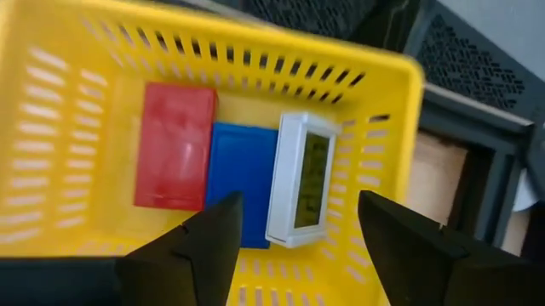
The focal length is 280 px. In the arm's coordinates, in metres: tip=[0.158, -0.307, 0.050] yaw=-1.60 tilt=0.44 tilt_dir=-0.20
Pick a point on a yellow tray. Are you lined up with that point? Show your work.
Yellow tray: pixel (255, 42)
Spot straight below the gripper: (292, 196)
Gap right in the picture ≈ -0.019 m
Gap up in the picture ≈ 0.061 m
Picture right, in the arm's axes = (cos(yaw), sin(yaw)) = (cos(-1.60), sin(-1.60)) = (-0.029, -1.000)
Picture up, in the arm's axes = (-sin(yaw), cos(yaw)) = (1.000, -0.029)
Move = gap right * picture right + gap up * picture up = -0.019 * (-0.029, -1.000) + 0.061 * (1.000, -0.029) = (0.062, 0.017) m
Target = tip + move = (0.158, -0.307) + (0.062, 0.017) = (0.220, -0.290) m
Length of the move = sqrt(0.062^2 + 0.017^2) = 0.064 m
Lined up (within 0.02 m)? 0.064 >= 0.02, so no
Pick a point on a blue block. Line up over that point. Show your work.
Blue block: pixel (243, 173)
Spot straight below the gripper: (292, 196)
Gap right in the picture ≈ -0.023 m
Gap up in the picture ≈ 0.010 m
Picture right, in the arm's axes = (cos(yaw), sin(yaw)) = (cos(-1.60), sin(-1.60)) = (-0.029, -1.000)
Picture up, in the arm's axes = (-sin(yaw), cos(yaw)) = (1.000, -0.029)
Move = gap right * picture right + gap up * picture up = -0.023 * (-0.029, -1.000) + 0.010 * (1.000, -0.029) = (0.011, 0.023) m
Target = tip + move = (0.158, -0.307) + (0.011, 0.023) = (0.169, -0.284) m
Length of the move = sqrt(0.011^2 + 0.023^2) = 0.025 m
Lined up before moving (within 0.02 m)? 0.025 >= 0.02, so no
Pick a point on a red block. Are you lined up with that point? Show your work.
Red block: pixel (174, 145)
Spot straight below the gripper: (292, 196)
Gap right in the picture ≈ -0.058 m
Gap up in the picture ≈ 0.024 m
Picture right, in the arm's axes = (cos(yaw), sin(yaw)) = (cos(-1.60), sin(-1.60)) = (-0.029, -1.000)
Picture up, in the arm's axes = (-sin(yaw), cos(yaw)) = (1.000, -0.029)
Move = gap right * picture right + gap up * picture up = -0.058 * (-0.029, -1.000) + 0.024 * (1.000, -0.029) = (0.026, 0.057) m
Target = tip + move = (0.158, -0.307) + (0.026, 0.057) = (0.184, -0.250) m
Length of the move = sqrt(0.026^2 + 0.057^2) = 0.063 m
Lined up (within 0.02 m)? 0.063 >= 0.02, so no
